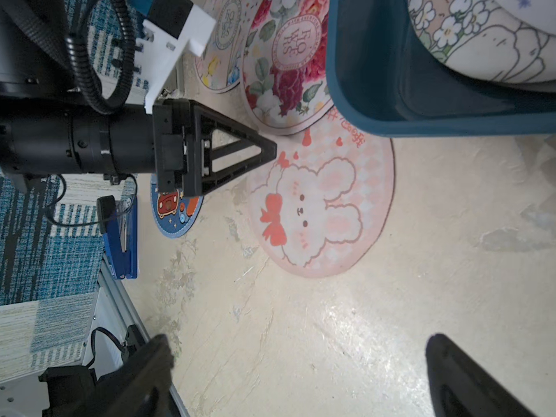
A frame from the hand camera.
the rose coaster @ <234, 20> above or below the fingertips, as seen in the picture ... above
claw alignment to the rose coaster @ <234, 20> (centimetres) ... 9.2 to the left / 12.0 up
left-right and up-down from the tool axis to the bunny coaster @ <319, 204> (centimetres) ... 1.8 to the right / 3.9 down
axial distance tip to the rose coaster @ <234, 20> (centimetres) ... 37.6
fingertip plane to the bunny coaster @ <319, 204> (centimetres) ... 17.7
